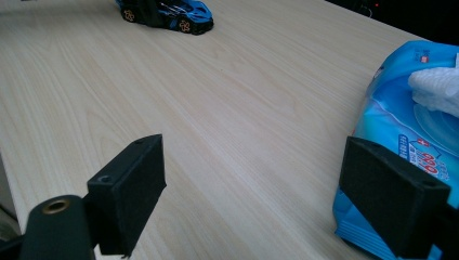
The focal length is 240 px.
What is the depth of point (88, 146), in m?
0.196
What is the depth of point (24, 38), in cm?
30.8
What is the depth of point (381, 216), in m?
0.076
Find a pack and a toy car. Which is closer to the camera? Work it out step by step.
Pack: pixel (401, 113), depth ≈ 17.2 cm
Toy car: pixel (173, 13), depth ≈ 34.3 cm
Compare the depths: 17.2 < 34.3
Closer to the camera: pack
